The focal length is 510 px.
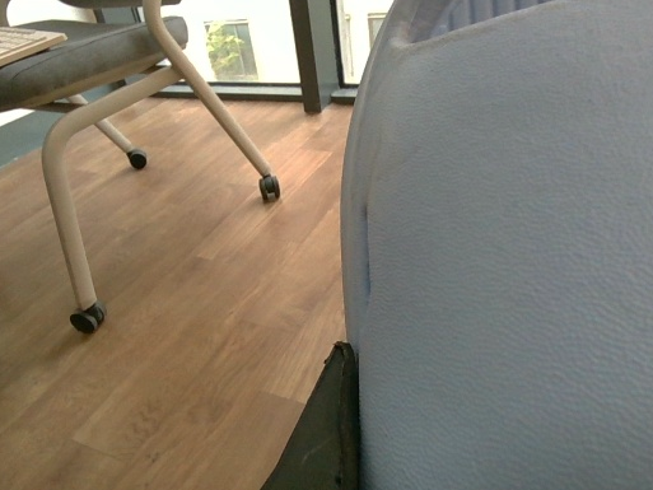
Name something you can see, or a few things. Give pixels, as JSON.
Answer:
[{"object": "grey chair", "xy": [74, 52]}]

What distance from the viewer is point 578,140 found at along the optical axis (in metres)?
0.070

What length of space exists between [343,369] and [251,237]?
107.5 centimetres

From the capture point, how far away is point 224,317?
928 millimetres

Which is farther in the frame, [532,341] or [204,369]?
[204,369]

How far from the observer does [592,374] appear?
0.063 meters

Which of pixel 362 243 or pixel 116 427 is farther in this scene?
pixel 116 427

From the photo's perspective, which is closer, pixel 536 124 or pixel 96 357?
pixel 536 124

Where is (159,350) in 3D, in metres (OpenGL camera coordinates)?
(-0.292, -0.185, -0.879)

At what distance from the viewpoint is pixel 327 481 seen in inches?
2.53

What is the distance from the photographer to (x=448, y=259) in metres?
0.074

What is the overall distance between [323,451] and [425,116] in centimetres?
5.5

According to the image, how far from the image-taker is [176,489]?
0.671m

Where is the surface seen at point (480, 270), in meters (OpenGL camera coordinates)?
(0.021, -0.004, -0.071)

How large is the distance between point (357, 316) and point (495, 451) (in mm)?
28

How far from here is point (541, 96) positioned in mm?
75

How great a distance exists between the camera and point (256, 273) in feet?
3.355

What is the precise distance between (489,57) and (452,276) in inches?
1.48
